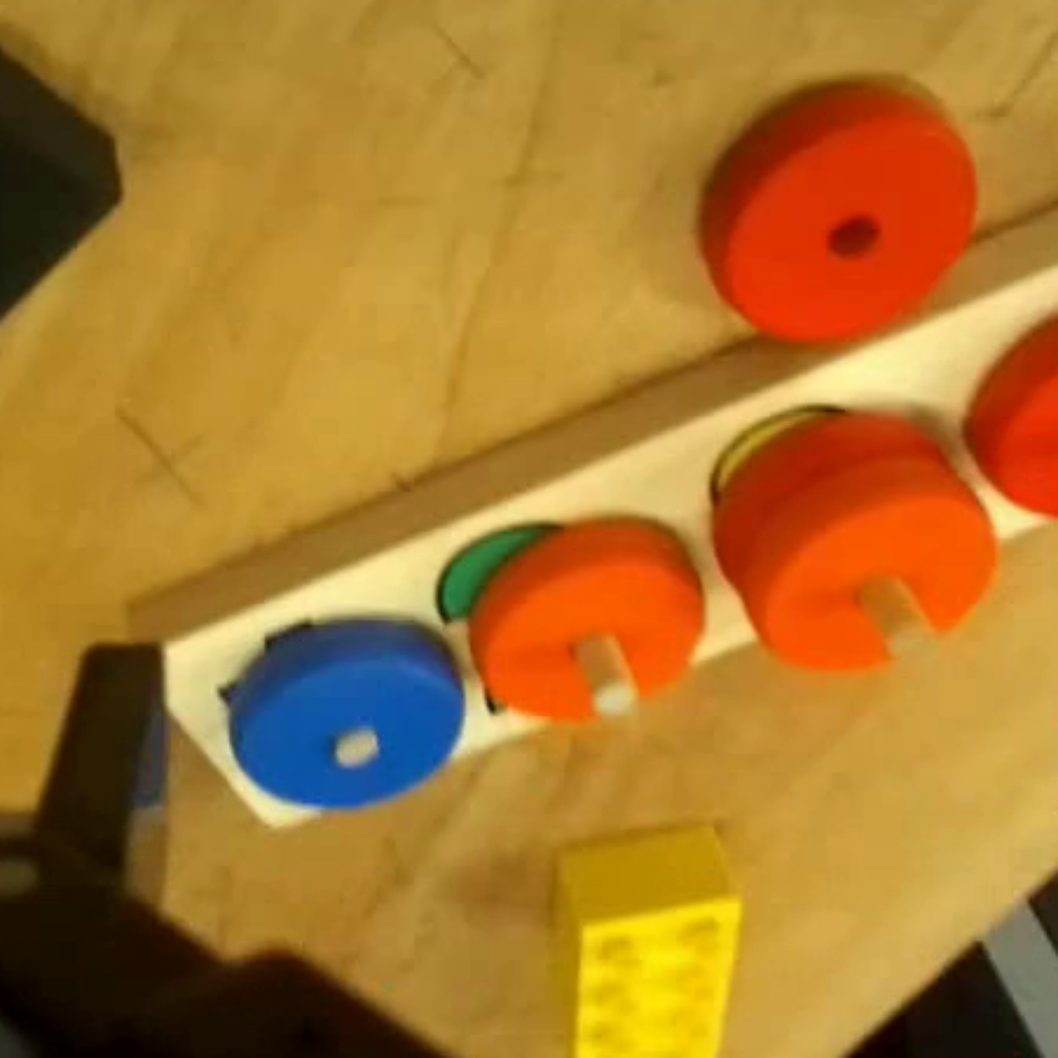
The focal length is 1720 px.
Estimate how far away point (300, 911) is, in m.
0.34
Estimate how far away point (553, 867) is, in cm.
34.3
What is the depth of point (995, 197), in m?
0.25
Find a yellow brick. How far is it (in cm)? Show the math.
Position in the image: (640, 885)
Opposite edges: (559, 959), (734, 951)
Apparent span = sqrt((734 - 559)^2 + (959 - 951)^2) = 175 px
Actual span: about 3.4 cm
Distance from the camera = focal length * actual span / apparent span = 1720 * 3.4 / 175 = 33.4 cm
